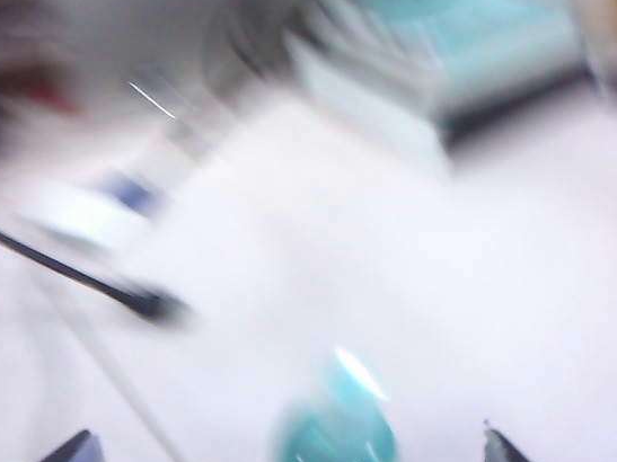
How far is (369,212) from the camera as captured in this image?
44.3 cm

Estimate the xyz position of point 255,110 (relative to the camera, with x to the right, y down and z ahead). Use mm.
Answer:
(-59, -135, 583)

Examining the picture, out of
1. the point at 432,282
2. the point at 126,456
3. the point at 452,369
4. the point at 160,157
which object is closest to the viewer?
the point at 126,456

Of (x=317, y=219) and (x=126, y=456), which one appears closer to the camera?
(x=126, y=456)

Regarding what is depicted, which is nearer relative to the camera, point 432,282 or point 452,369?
point 452,369

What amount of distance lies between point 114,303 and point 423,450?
21.8 cm

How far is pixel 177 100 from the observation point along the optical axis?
57.0cm

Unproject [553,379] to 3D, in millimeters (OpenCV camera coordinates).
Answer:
(152, 92, 310)

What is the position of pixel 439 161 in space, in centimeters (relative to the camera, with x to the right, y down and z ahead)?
(12.5, -6.6, 48.4)

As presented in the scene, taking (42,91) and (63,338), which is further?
(42,91)

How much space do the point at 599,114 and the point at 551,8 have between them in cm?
14.1

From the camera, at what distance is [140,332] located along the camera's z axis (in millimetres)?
331

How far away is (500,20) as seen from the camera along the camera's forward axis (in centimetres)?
56.7

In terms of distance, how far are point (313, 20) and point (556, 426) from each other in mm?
485

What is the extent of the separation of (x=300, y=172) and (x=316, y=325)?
0.621 feet

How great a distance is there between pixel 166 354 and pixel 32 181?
237mm

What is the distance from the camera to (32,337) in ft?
1.07

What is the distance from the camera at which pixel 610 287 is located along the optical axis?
37.7cm

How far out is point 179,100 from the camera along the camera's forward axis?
57.1 cm

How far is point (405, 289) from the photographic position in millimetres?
370

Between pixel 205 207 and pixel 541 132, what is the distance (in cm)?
38.8

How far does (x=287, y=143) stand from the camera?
0.53 metres

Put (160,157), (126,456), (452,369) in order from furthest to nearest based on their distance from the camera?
(160,157) → (452,369) → (126,456)
